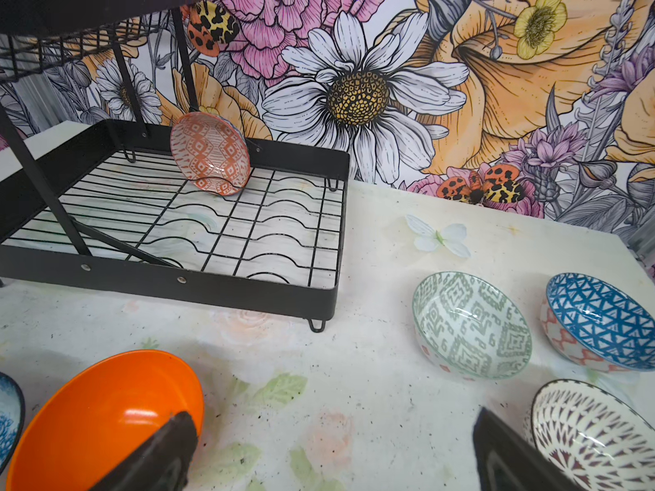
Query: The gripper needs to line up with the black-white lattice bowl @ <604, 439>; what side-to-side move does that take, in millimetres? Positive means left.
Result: -237
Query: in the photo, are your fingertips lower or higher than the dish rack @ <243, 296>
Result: lower
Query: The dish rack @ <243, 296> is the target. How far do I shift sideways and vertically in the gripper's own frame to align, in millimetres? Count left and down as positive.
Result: [93, 69]
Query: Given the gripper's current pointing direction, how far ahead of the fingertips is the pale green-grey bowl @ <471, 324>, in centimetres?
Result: 20.8
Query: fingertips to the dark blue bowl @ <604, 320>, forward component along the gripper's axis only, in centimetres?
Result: 21.8
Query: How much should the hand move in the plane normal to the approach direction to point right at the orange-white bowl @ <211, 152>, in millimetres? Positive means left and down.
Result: [188, -37]
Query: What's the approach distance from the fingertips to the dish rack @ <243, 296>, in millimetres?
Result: 178
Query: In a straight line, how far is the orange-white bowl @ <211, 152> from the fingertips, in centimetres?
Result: 43.0
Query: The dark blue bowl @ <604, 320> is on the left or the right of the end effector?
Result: right
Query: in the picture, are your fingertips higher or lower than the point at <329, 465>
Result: higher
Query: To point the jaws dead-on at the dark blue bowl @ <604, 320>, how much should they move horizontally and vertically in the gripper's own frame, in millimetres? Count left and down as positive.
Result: [-329, 124]
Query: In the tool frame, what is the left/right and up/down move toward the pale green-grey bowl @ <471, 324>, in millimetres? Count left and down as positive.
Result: [-162, 124]
